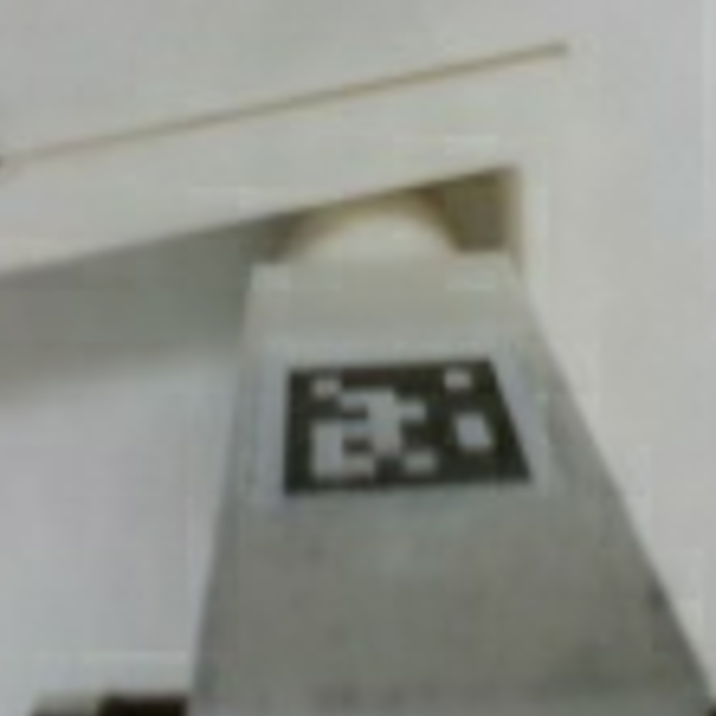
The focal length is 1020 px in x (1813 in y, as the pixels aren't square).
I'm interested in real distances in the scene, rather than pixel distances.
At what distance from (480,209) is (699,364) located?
0.028 meters

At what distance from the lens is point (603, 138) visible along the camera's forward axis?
0.119 m

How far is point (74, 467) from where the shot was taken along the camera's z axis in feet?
0.499

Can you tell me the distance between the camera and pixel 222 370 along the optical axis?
0.149 metres

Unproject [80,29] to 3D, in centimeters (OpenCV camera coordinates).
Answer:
(-3.2, -2.2, 11.7)

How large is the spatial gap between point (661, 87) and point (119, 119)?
64mm

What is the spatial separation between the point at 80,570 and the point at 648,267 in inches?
3.41

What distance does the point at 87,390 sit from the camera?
15.0 cm

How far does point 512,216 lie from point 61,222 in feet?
0.175

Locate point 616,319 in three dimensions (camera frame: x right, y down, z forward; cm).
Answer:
(3.1, -0.3, 12.2)

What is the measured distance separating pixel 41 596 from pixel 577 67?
0.091 meters

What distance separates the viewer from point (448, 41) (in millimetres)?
118

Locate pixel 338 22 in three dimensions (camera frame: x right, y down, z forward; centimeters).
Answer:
(-0.2, -2.2, 11.7)

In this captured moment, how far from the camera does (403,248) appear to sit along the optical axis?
0.122m

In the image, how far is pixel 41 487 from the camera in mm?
153

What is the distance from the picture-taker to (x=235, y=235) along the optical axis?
0.478 feet

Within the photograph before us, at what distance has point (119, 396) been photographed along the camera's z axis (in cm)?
15.0
